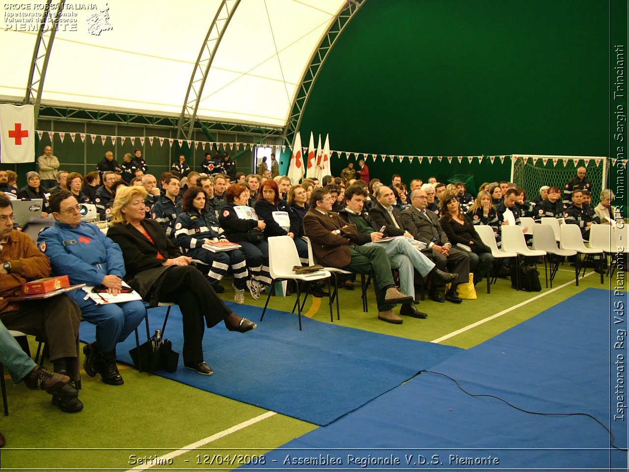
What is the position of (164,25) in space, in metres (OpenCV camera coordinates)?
(-3.60, -5.07, 14.09)

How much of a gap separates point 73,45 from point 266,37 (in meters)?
5.24

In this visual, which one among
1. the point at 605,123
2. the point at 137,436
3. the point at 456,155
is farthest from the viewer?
the point at 456,155

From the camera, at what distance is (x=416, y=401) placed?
347 cm

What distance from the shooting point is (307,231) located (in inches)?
226

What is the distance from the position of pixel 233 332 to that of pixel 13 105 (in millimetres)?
9754

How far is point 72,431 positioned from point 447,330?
3.25m

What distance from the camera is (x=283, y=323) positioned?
206 inches

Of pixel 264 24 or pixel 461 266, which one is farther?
pixel 264 24

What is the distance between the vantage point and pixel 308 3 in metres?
16.1

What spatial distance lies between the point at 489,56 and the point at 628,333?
12335 millimetres

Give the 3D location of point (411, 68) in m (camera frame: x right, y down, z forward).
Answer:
(2.90, -5.01, 17.45)

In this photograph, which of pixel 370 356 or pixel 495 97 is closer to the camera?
pixel 370 356

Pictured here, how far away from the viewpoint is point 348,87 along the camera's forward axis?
62.0 ft

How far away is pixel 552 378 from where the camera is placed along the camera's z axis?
12.8 feet

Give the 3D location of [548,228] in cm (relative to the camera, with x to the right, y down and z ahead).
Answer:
(310, -10, 775)

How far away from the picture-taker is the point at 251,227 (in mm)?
6336

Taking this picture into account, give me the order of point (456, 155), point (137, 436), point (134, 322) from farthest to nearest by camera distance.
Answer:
point (456, 155) → point (134, 322) → point (137, 436)

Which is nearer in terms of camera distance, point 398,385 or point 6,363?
point 6,363

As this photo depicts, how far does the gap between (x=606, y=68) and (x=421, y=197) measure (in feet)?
34.2

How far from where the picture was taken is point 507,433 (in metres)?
3.06

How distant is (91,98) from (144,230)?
11.6 m

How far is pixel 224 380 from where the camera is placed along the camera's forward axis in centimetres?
377
